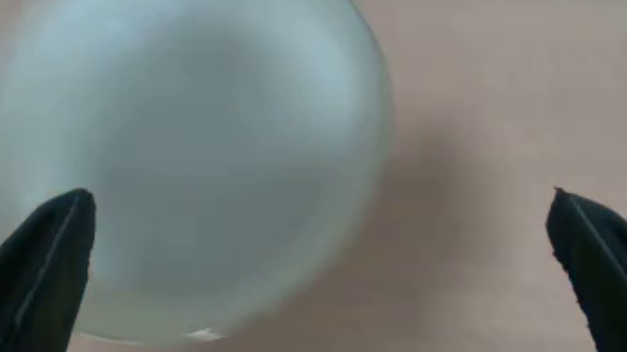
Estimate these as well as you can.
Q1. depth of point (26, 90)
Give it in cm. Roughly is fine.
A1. 24 cm.

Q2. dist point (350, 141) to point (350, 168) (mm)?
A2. 10 mm.

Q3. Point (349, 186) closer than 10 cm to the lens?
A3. No.

